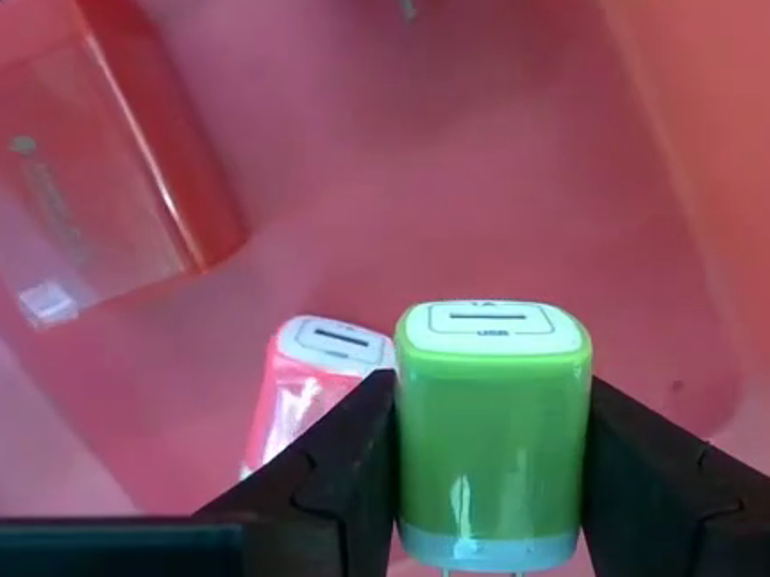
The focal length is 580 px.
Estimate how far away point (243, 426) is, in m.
0.152
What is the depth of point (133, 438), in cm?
15.4
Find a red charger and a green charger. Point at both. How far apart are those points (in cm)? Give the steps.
Red charger: at (72, 150), depth ≈ 10.3 cm
Green charger: at (490, 429), depth ≈ 7.9 cm
Offset in the image plane ≈ 8.5 cm
Depth offset = 10.3 - 7.9 = 2.4 cm
Straight-line distance = √(offset in the image plane² + depth offset²) = √(8.5² + 2.4²) = 8.8 cm
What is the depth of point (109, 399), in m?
0.151
